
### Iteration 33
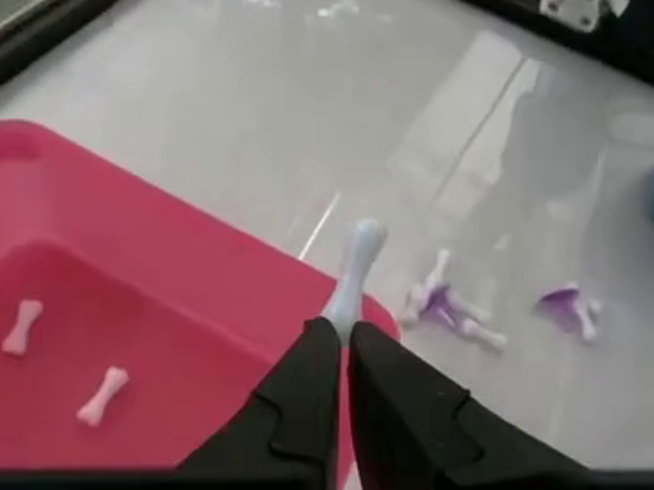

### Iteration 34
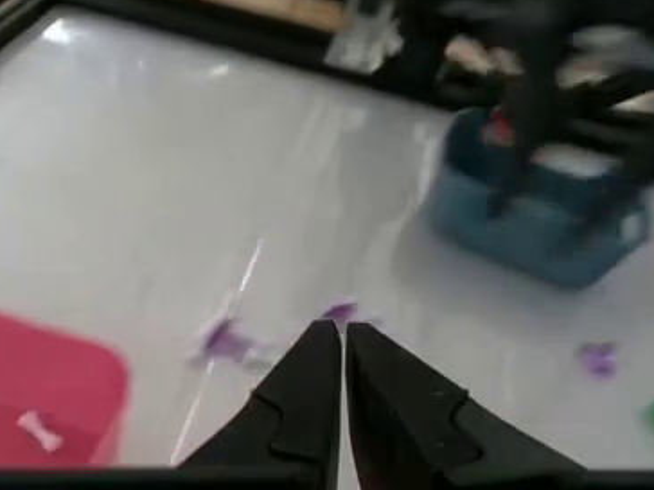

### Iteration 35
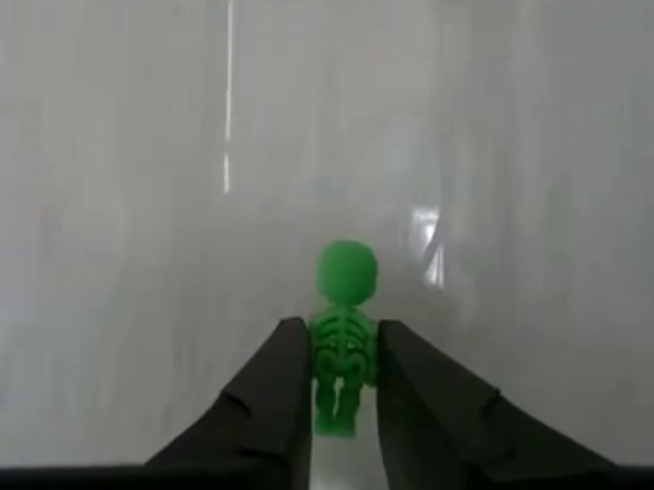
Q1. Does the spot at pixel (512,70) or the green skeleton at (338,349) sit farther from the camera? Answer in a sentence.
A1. In this photo, of the spot at pixel (512,70) and the green skeleton at (338,349), the more distant one is the spot at pixel (512,70).

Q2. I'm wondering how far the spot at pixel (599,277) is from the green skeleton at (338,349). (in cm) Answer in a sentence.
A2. The spot at pixel (599,277) lies at a distance from the green skeleton at (338,349) of about 5.8 centimeters.

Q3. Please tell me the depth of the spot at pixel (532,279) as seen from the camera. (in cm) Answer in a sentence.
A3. The estimated depth of the spot at pixel (532,279) from the camera is 12.4 centimeters.

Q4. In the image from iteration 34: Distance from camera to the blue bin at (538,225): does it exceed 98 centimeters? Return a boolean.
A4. False

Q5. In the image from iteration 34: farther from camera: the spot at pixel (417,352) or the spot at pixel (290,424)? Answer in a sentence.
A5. When the spot at pixel (417,352) and the spot at pixel (290,424) are compared by camera distance, the farther is the spot at pixel (417,352).

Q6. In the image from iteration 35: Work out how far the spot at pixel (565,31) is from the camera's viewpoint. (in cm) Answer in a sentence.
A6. The z-distance from the camera to the spot at pixel (565,31) is 13.0 centimeters.

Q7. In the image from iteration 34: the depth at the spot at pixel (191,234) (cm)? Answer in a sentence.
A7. From the lens, the spot at pixel (191,234) is about 39.4 centimeters away.

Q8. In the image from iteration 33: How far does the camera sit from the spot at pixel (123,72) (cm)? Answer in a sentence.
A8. Looking through the camera, the spot at pixel (123,72) is about 35.7 centimeters away.

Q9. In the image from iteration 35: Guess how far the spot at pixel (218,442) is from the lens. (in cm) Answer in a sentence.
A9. The camera sees the spot at pixel (218,442) at a depth of 6.2 centimeters.

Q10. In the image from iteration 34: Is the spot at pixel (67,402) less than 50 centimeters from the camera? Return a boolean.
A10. True

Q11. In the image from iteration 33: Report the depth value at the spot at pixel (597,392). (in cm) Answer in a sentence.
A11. The estimated depth of the spot at pixel (597,392) from the camera is 30.7 centimeters.

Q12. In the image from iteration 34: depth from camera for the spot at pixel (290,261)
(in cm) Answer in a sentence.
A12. The spot at pixel (290,261) sits 39.7 centimeters from the camera.

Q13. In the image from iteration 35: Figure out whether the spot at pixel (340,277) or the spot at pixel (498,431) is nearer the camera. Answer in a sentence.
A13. Out of the spot at pixel (498,431) and the spot at pixel (340,277), closest to the camera is the spot at pixel (498,431).

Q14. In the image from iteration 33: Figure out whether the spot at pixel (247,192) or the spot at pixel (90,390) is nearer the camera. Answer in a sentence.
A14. Weighing the spot at pixel (90,390) against the spot at pixel (247,192) for camera distance, the nearer is the spot at pixel (90,390).

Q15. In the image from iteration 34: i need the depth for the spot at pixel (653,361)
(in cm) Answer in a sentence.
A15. The camera sees the spot at pixel (653,361) at a depth of 40.7 centimeters.

